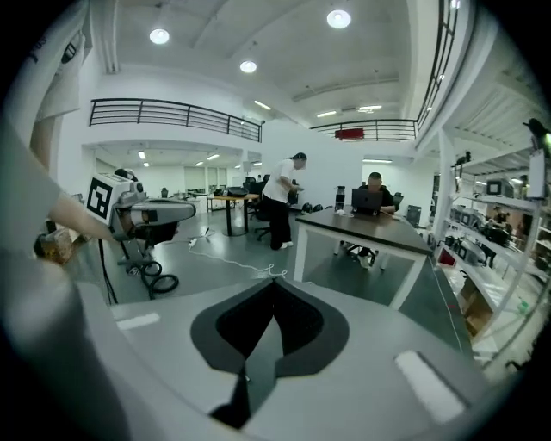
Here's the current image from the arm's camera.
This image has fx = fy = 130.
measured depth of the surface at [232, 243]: 1.99 meters
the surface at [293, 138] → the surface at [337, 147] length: 1.55 meters
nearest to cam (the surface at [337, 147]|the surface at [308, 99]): the surface at [337, 147]
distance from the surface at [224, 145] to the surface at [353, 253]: 4.77 meters
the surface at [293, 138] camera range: 3.96 meters
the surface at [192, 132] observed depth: 3.11 meters
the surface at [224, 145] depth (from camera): 3.93 meters
